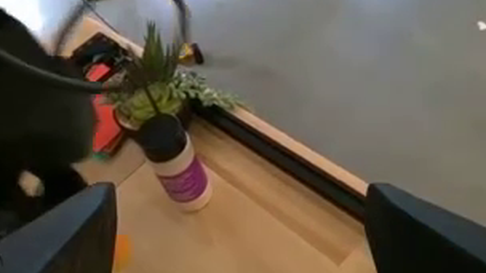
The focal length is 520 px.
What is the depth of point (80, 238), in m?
0.082
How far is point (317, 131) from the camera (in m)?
1.631
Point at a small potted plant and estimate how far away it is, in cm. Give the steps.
Position in the image: (159, 83)
Endpoints: (128, 133), (187, 70)
Apparent size = sqrt((187 - 128)^2 + (133 - 70)^2) = 86 px
Physical size ≈ 11.3 cm
Depth = focal length * physical size / apparent size = 520 * 11.3 / 86 = 68.3 cm
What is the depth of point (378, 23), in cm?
187.4
